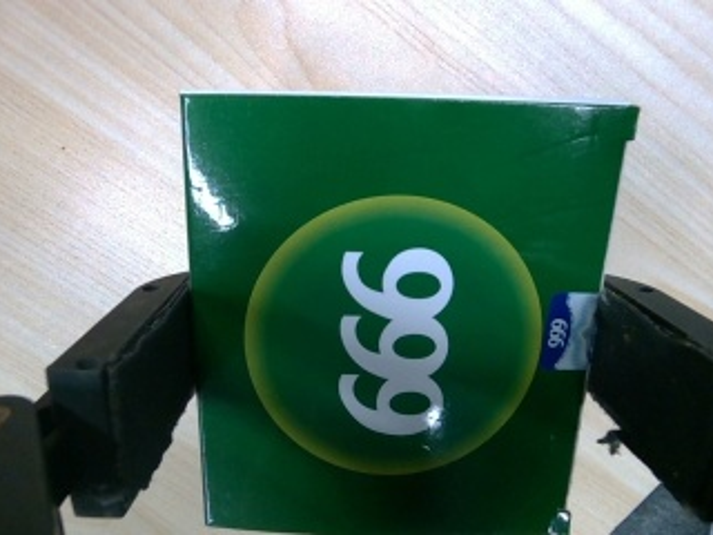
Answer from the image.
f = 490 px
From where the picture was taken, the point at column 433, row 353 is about 8.7 centimeters away.
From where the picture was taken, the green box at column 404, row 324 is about 8.5 centimeters away.
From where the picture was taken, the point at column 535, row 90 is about 15.0 centimeters away.
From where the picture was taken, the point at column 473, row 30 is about 14.5 centimeters away.
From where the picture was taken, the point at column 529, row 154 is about 7.8 centimeters away.
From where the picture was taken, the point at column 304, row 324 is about 8.6 centimeters away.
